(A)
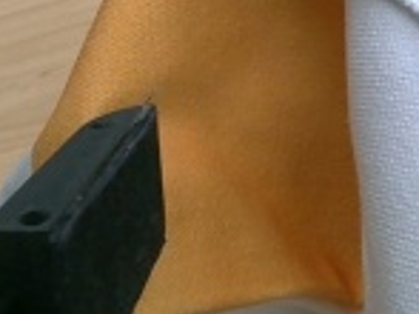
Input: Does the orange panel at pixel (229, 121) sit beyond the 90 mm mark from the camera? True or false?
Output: True
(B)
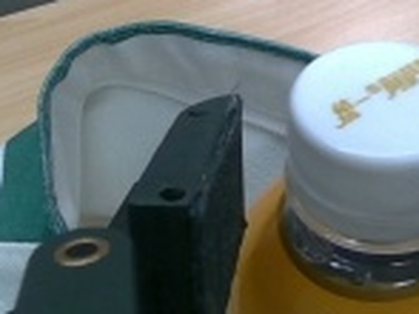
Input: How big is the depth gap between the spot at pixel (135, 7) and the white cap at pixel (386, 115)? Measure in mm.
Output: 363 mm
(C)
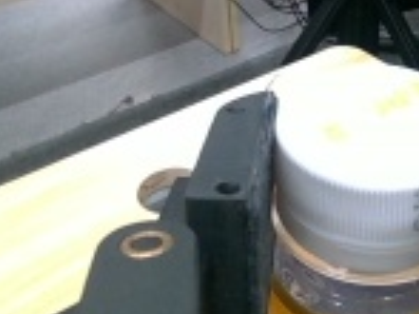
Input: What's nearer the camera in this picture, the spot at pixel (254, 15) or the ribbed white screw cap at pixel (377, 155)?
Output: The ribbed white screw cap at pixel (377, 155)
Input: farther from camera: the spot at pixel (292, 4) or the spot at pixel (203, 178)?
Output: The spot at pixel (292, 4)
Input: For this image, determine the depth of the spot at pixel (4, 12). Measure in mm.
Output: 2095 mm
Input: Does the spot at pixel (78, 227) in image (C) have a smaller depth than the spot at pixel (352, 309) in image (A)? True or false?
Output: False
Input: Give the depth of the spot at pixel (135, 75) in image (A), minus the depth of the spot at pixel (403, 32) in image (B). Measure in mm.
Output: -237 mm
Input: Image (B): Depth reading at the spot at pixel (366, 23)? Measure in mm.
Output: 386 mm
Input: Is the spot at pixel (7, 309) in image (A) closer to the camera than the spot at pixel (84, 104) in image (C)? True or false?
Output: True
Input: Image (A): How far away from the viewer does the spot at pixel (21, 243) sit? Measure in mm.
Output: 71 mm
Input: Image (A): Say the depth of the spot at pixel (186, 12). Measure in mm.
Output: 143 mm
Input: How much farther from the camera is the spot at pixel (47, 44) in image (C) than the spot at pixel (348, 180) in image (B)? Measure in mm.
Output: 1831 mm
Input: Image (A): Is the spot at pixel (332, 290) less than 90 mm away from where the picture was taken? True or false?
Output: False
